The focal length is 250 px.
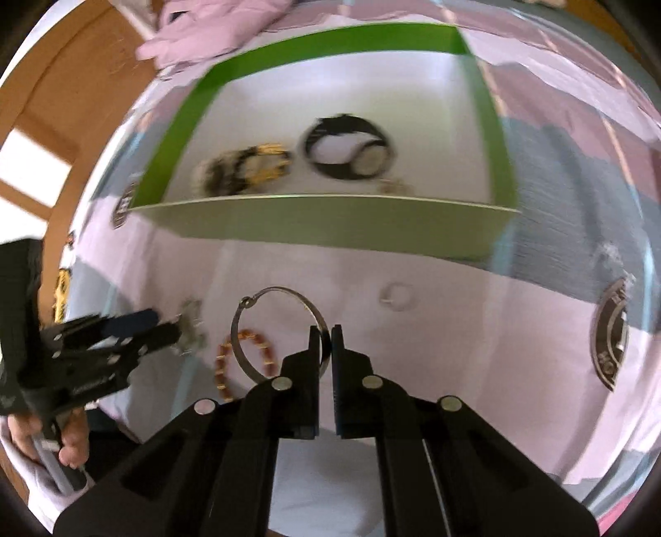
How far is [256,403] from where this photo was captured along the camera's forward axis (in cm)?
7.0

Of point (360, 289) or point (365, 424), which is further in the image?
point (360, 289)

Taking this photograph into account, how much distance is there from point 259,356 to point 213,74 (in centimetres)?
31.3

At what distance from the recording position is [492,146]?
0.109 meters

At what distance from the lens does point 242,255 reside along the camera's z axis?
0.662ft

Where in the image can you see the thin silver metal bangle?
(278, 331)

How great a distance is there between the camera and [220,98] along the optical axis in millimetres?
240

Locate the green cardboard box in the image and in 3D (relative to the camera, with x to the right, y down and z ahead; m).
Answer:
(314, 225), at (-0.007, -0.025, 0.145)

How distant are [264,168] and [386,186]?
10.4cm

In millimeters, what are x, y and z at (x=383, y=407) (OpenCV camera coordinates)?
(17, 42, 68)

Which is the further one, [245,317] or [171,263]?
[171,263]

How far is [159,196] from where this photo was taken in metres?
0.200

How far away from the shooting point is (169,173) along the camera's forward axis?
0.205 metres

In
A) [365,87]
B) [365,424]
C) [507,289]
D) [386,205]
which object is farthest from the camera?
[365,87]

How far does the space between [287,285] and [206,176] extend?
0.397 ft

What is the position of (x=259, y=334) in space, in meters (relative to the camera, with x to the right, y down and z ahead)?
(-0.050, 0.048, 0.179)

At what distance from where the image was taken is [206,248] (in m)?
0.217

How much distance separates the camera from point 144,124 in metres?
0.368

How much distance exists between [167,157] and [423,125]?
0.793 feet
